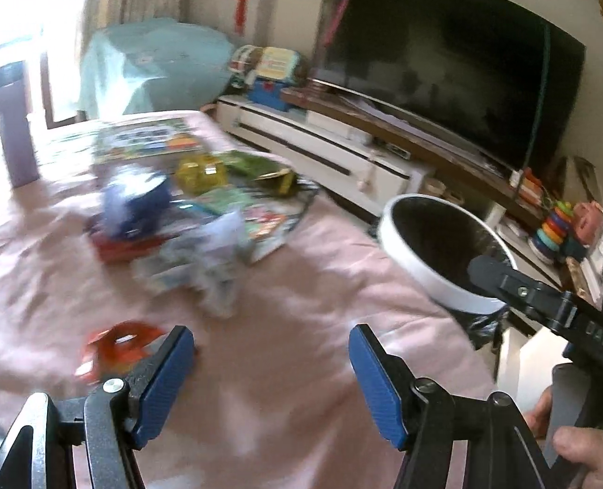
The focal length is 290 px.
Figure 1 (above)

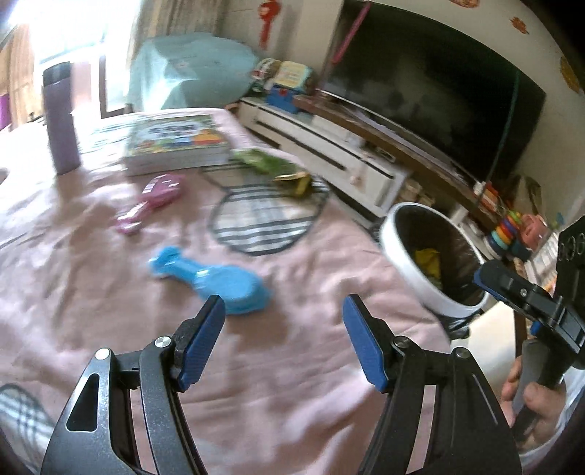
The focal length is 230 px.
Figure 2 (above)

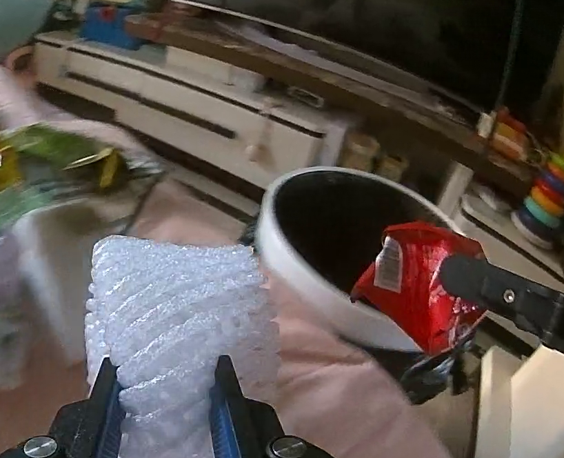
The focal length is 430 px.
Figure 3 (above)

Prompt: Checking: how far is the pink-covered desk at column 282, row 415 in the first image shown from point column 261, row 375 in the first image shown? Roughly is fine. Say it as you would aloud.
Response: three centimetres

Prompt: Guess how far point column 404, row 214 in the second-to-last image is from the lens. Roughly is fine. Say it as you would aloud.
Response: thirty-two centimetres

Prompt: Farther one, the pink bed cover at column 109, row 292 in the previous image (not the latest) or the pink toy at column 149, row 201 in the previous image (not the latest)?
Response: the pink toy

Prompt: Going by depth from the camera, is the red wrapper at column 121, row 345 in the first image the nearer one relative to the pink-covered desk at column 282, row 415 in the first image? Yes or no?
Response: yes

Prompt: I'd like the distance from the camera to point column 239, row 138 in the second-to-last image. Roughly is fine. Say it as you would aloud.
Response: thirty-nine centimetres

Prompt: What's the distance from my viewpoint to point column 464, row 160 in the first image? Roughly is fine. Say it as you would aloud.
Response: ninety-eight centimetres

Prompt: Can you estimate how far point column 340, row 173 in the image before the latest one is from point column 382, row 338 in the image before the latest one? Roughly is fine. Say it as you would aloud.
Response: one hundred sixteen centimetres

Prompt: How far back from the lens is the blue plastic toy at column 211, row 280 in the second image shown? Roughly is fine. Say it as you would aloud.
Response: seventeen centimetres

